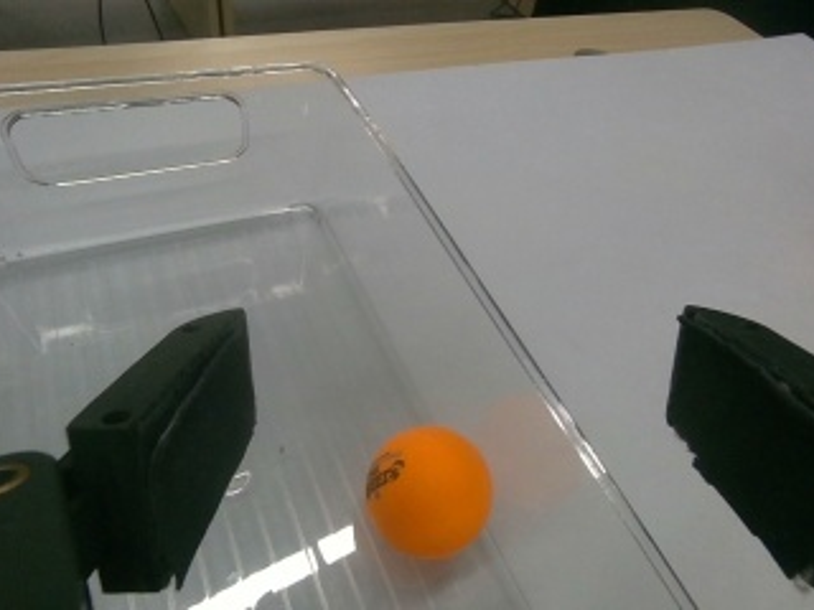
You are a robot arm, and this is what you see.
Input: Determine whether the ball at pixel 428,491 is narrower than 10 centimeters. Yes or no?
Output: yes
